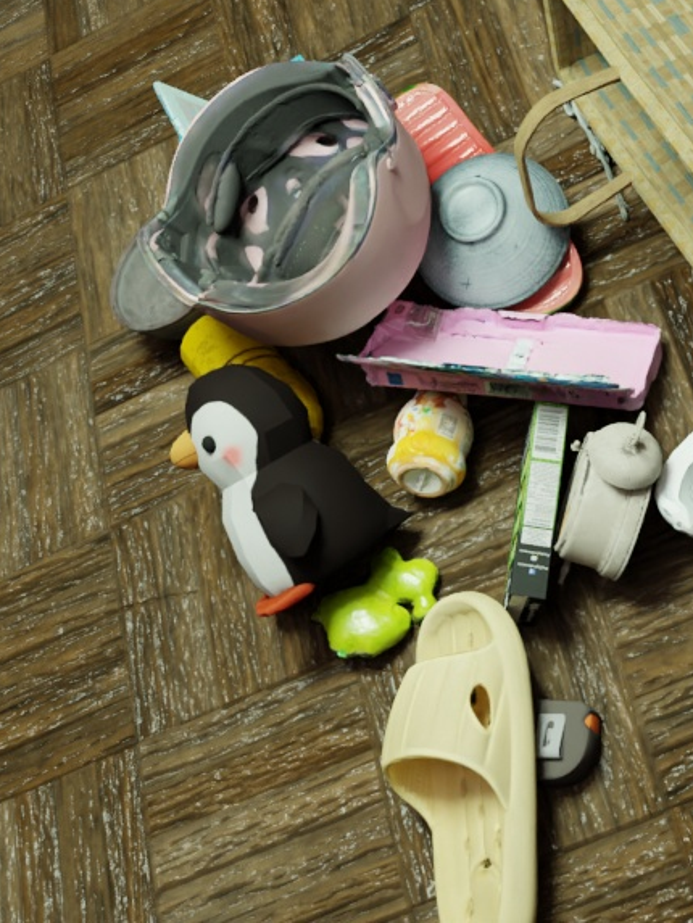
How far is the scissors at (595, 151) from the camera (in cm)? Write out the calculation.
Opposite edges: (604, 76), (626, 220)
True size parallel to the image plane ≈ 12.4 cm
Size in pixels = √((626 − 604)² + (220 − 76)²) = 146 px
Focal length ≈ 1480 px
Depth = focal length × true size / size in pixels = 1480 × 12.4 / 146 = 125.7 cm
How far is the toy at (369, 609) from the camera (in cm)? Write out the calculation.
Opposite edges: (330, 648), (434, 563)
True size parallel to the image plane ≈ 10.4 cm
Size in pixels = √((434 − 330)² + (648 − 563)²) = 134 px
Depth = focal length × true size / size in pixels = 1480 × 10.4 / 134 = 114.9 cm
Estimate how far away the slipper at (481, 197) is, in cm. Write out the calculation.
Opposite edges: (400, 93), (562, 309)
True size parallel to the image plane ≈ 22.9 cm
Size in pixels = √((562 − 400)² + (309 − 93)²) = 270 px
Depth = focal length × true size / size in pixels = 1480 × 22.9 / 270 = 125.5 cm
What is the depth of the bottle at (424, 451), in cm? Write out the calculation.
Opposite edges: (429, 391), (429, 499)
True size parallel to the image plane ≈ 8.6 cm
Size in pixels = 499 − 391 = 108 px
Depth = focal length × true size / size in pixels = 1480 × 8.6 / 108 = 117.9 cm
